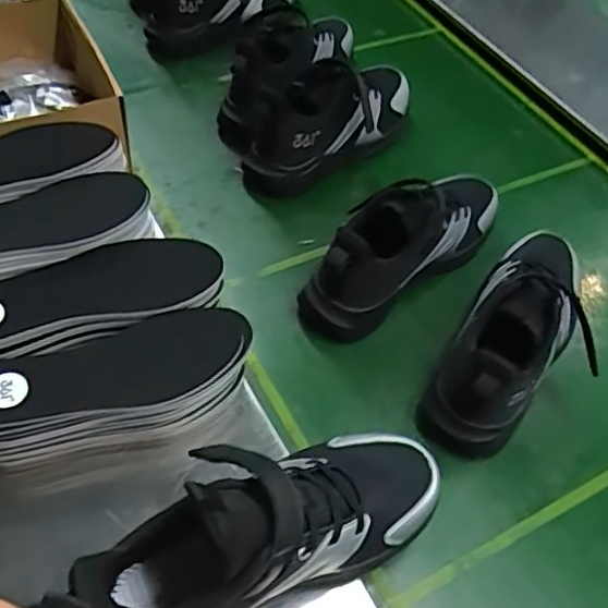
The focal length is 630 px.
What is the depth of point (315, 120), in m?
0.698
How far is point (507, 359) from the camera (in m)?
0.527
